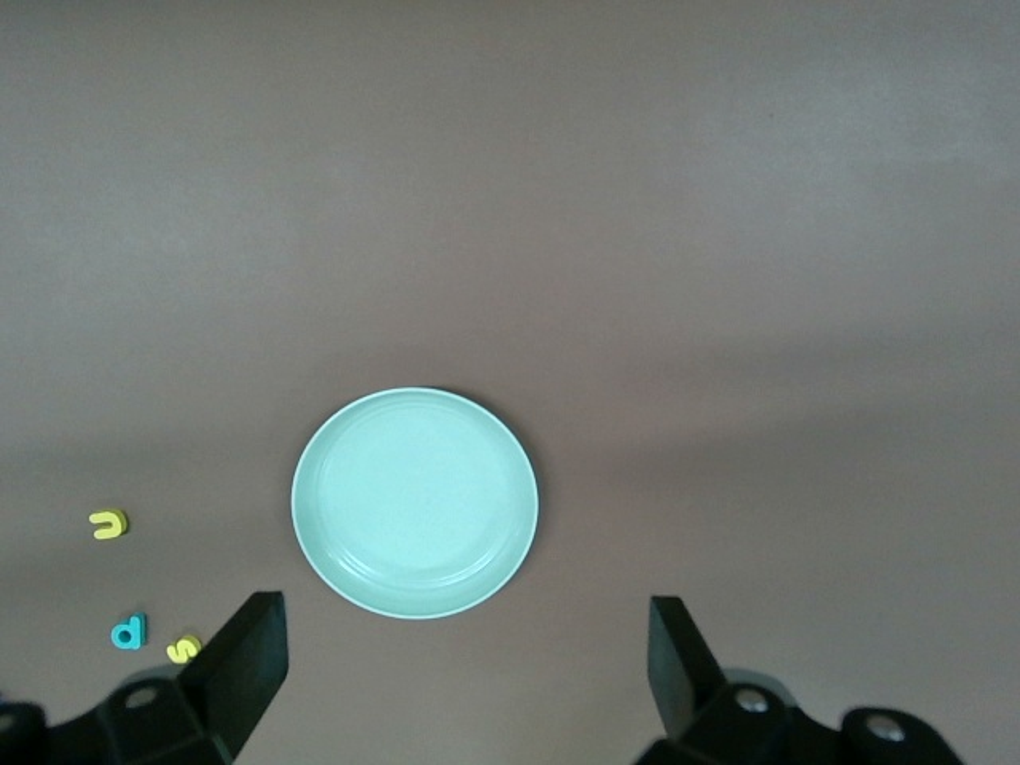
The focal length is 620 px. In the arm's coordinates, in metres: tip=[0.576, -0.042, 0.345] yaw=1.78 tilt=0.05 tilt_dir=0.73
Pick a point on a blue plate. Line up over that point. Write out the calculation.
Blue plate: at (416, 493)
Spot straight below the gripper: (485, 390)
Error right in the picture ≈ -0.059 m
Error up in the picture ≈ -0.087 m
Picture right, in the arm's axes = (cos(yaw), sin(yaw)) = (cos(1.78), sin(1.78)) = (-0.208, 0.978)
Picture up, in the arm's axes = (-sin(yaw), cos(yaw)) = (-0.978, -0.208)
Move = error right · picture right + error up · picture up = -0.059 · (-0.208, 0.978) + (-0.087) · (-0.978, -0.208) = (0.097, -0.040) m
Goal = tip + move = (0.576, -0.042) + (0.097, -0.040) = (0.673, -0.082) m
Distance to move = √(0.097² + (-0.040)²) = 0.105 m
Lined up before moving (within 0.02 m)? 0.105 ≥ 0.02, so no
